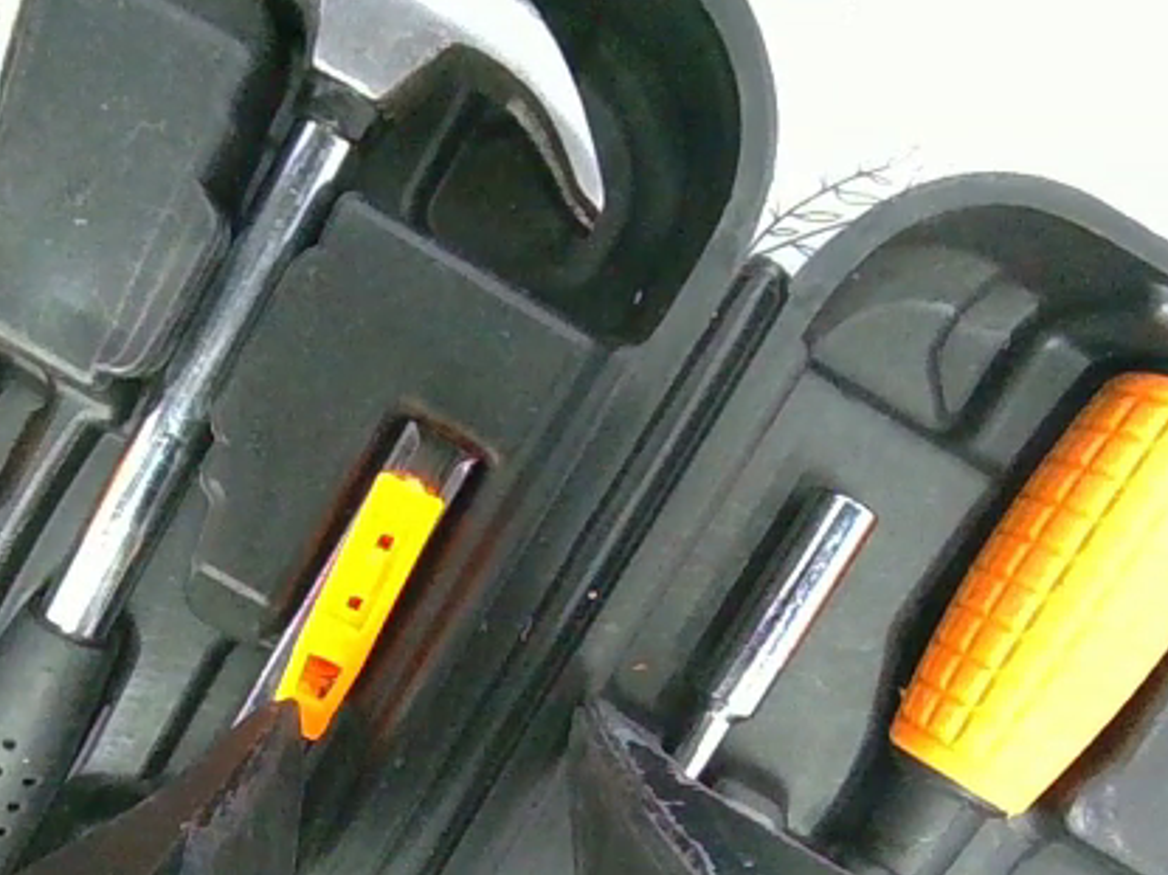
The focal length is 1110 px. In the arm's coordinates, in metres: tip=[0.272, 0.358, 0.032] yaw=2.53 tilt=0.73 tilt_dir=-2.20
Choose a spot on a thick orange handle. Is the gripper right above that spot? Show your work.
Thick orange handle: pixel (1093, 578)
Where the gripper would land: (433, 726)
Gap right in the image ≈ 0.087 m
Gap up in the image ≈ 0.020 m
Image right, in the arm's axes = (cos(yaw), sin(yaw)) = (cos(2.53), sin(2.53)) = (-0.819, 0.574)
Image up, in the arm's axes = (-sin(yaw), cos(yaw)) = (-0.574, -0.819)
Move = gap right * image right + gap up * image up = 0.087 * (-0.819, 0.574) + 0.020 * (-0.574, -0.819) = (-0.083, 0.034) m
Target = tip + move = (0.272, 0.358) + (-0.083, 0.034) = (0.189, 0.392) m
Distance to move = sqrt((-0.083)^2 + 0.034^2) = 0.090 m
Lined up (within 0.02 m)? 0.090 >= 0.02, so no
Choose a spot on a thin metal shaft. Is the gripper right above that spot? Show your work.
Thin metal shaft: pixel (766, 637)
Where the gripper would land: (433, 726)
Gap right in the image ≈ 0.046 m
Gap up in the image ≈ 0.011 m
Image right, in the arm's axes = (cos(yaw), sin(yaw)) = (cos(2.53), sin(2.53)) = (-0.819, 0.574)
Image up, in the arm's axes = (-sin(yaw), cos(yaw)) = (-0.574, -0.819)
Move = gap right * image right + gap up * image up = 0.046 * (-0.819, 0.574) + 0.011 * (-0.574, -0.819) = (-0.044, 0.017) m
Target = tip + move = (0.272, 0.358) + (-0.044, 0.017) = (0.228, 0.375) m
Distance to move = sqrt((-0.044)^2 + 0.017^2) = 0.047 m
Lined up (within 0.02 m)? 0.047 >= 0.02, so no
